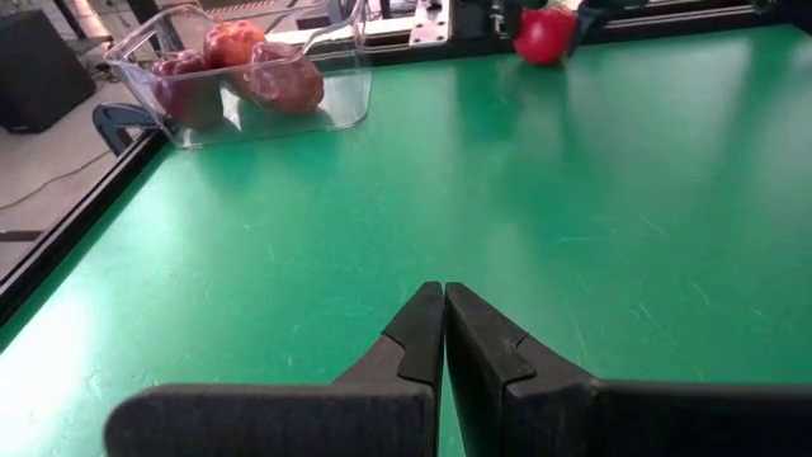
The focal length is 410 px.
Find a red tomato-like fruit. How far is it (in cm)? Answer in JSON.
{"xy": [548, 23], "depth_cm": 43.0}
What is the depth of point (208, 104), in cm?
42.3
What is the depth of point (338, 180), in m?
0.380
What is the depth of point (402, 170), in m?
0.376
